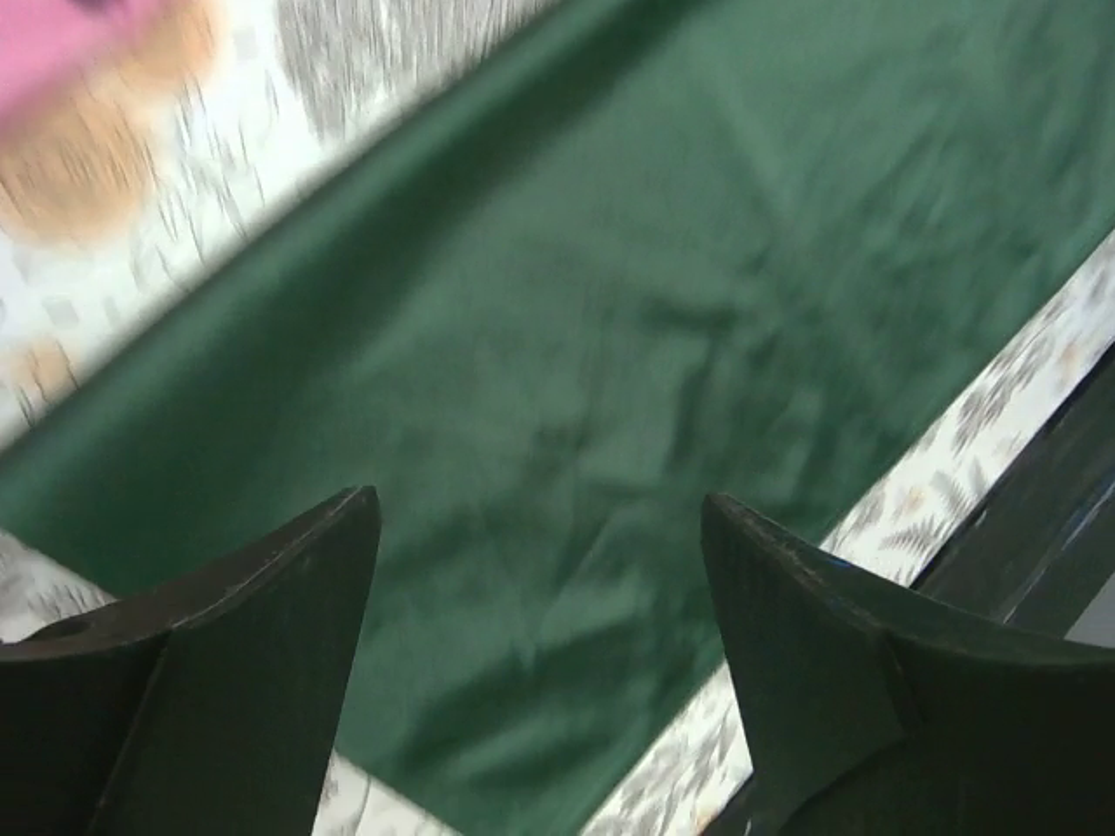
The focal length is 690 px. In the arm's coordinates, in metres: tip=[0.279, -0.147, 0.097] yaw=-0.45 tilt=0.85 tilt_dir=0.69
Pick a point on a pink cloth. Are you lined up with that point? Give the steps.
Pink cloth: at (53, 39)
Where the gripper would land, going straight down: (437, 452)
Offset right in the picture ≈ -0.093 m
Offset up in the picture ≈ 0.105 m
Picture right, in the arm's axes = (cos(yaw), sin(yaw)) = (cos(-0.45), sin(-0.45)) = (0.900, -0.435)
Picture up, in the arm's axes = (-sin(yaw), cos(yaw)) = (0.435, 0.900)
Move = offset right × picture right + offset up × picture up = -0.093 × (0.900, -0.435) + 0.105 × (0.435, 0.900) = (-0.038, 0.135) m
Target = tip + move = (0.279, -0.147) + (-0.038, 0.135) = (0.241, -0.012) m
Length of the move = √((-0.038)² + 0.135²) = 0.140 m
Lined up (within 0.02 m)? 0.140 ≥ 0.02, so no
